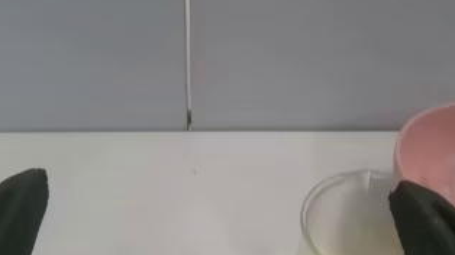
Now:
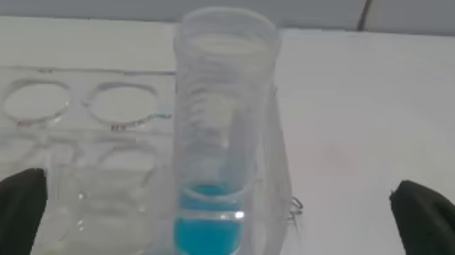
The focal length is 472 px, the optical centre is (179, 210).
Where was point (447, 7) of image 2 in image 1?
[254, 109]
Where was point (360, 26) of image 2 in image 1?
[187, 126]
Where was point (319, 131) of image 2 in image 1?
[118, 231]
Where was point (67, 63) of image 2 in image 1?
out of view
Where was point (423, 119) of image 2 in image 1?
[209, 215]
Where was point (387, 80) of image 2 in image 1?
[193, 178]
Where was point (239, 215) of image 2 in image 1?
out of view
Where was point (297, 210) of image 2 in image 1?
out of view
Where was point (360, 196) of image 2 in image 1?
out of view
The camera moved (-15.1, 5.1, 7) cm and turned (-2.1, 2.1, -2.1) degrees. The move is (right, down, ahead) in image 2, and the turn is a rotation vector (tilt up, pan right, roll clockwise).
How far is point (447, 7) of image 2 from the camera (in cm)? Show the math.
Match in image 1: (254, 109)
Lens distortion: small
Without the rotation = (254, 109) rotated by (2.1, -2.1, 2.1) degrees = (241, 94)
Shift in x = 241 - 447 = -206 px
Pixels from centre = 241 - 179 = 62 px
Depth = (focal length × move right - pixels from centre × move ahead) / shift = (472 × (-15.1) - 62 × 7) / (-206) = (-7127.2 - 434) / (-206) = -7561.2 / (-206) = 36.7 cm
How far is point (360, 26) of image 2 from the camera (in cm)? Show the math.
Match in image 1: (187, 126)
Lens distortion: small
Without the rotation = (187, 126) rotated by (2.1, -2.1, 2.1) degrees = (173, 108)
Shift in x = 173 - 360 = -187 px
Pixels from centre = 173 - 179 = -6 px
Depth = (focal length × move right - pixels from centre × move ahead) / shift = (472 × (-15.1) - (-6) × 7) / (-187) = (-7127.2 - (-42)) / (-187) = -7085.2 / (-187) = 37.9 cm
